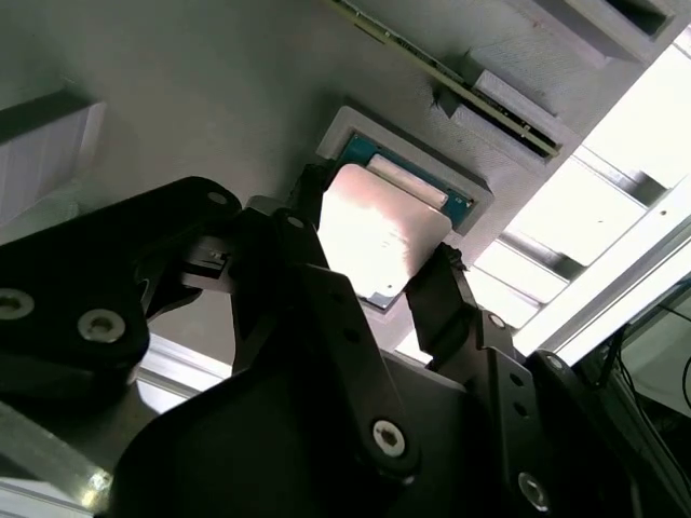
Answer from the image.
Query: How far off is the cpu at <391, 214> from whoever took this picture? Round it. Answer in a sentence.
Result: The z-distance from the camera to the cpu at <391, 214> is 0.14 m.
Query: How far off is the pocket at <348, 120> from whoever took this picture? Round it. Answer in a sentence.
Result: The z-distance from the camera to the pocket at <348, 120> is 0.13 m.
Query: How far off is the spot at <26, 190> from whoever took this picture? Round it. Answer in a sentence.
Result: The z-distance from the camera to the spot at <26, 190> is 0.12 m.
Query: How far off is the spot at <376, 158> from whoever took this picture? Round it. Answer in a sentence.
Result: The z-distance from the camera to the spot at <376, 158> is 0.13 m.
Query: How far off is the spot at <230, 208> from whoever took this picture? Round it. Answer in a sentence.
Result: The z-distance from the camera to the spot at <230, 208> is 0.10 m.
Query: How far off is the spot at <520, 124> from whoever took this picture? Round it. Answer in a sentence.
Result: The z-distance from the camera to the spot at <520, 124> is 0.12 m.
